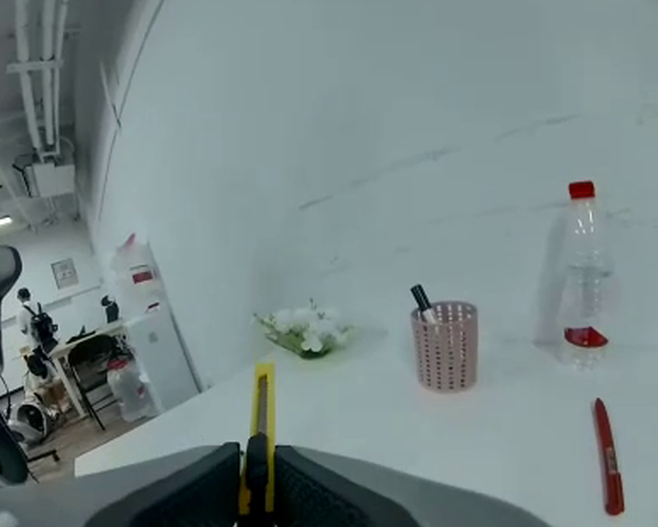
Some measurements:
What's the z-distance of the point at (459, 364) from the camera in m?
0.294
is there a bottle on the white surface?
yes, a clear plastic one
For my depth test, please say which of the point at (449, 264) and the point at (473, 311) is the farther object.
point at (449, 264)
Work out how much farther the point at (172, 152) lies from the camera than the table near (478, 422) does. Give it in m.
0.665
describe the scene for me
A gripper is over a white tabletop against a white wall, holding something yellow with a dark strip down it. The tabletop also has a bunch of white flowers, a perforated pinkish cup, a clear plastic bottle and a red pen. In the background on the left there's a work area with a desk, a chair and a person.
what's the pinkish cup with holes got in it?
a dark-capped pen or marker
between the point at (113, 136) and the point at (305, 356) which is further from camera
point at (113, 136)
